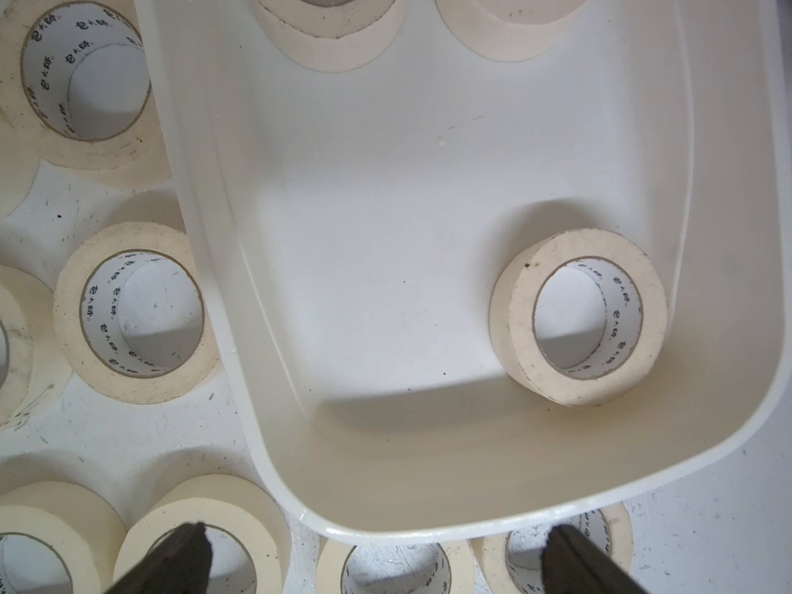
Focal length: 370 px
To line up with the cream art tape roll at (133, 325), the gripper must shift left.
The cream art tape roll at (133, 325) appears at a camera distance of 28.0cm.
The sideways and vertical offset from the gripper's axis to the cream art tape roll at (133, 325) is 18.4cm left and 3.4cm down.
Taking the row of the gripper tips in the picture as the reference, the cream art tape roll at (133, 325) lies above it.
